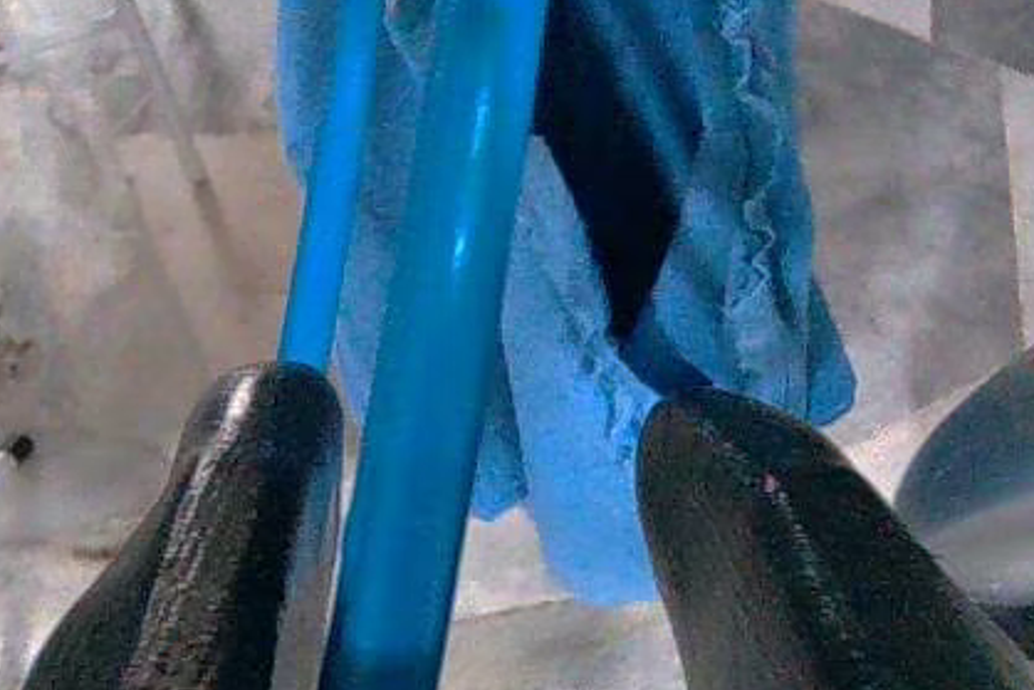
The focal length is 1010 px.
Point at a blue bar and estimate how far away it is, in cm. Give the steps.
Location: (441, 325)
Edge pixels: (379, 354), (489, 373)
Apparent span = sqrt((489 - 379)**2 + (373 - 354)**2) = 112 px
True span ~ 1.0 cm
Distance from the camera = focal length * true span / apparent span = 1010 * 1.0 / 112 = 9.0 cm
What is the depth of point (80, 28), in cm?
124.7
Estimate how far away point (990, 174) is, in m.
0.91
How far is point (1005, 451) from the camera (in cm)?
33.9
